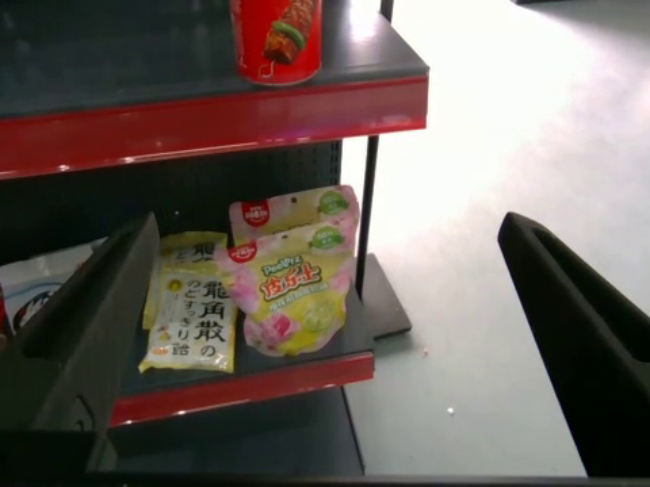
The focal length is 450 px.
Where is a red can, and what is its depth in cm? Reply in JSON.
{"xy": [276, 25], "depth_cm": 29.3}
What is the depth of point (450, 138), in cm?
196.6
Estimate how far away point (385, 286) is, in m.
1.377
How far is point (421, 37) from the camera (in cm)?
256.8
